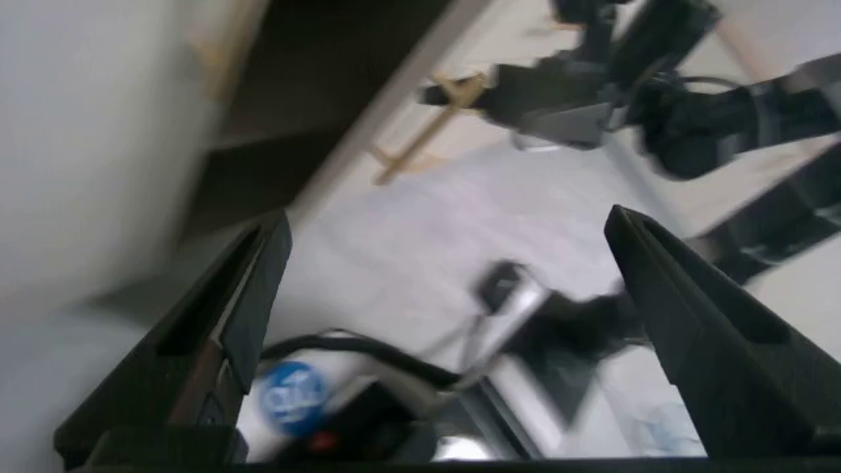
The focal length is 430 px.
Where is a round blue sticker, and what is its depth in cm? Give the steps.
Location: (293, 398)
Endpoints: (264, 389), (323, 407)
Size in pixels = sqrt((323 - 264)^2 + (407 - 389)^2) = 62 px
Physical size: about 11.6 cm
Distance = focal length * physical size / size in pixels = 430 * 11.6 / 62 = 80.5 cm
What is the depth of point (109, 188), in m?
0.430
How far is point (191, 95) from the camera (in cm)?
37.2
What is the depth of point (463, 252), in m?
1.296
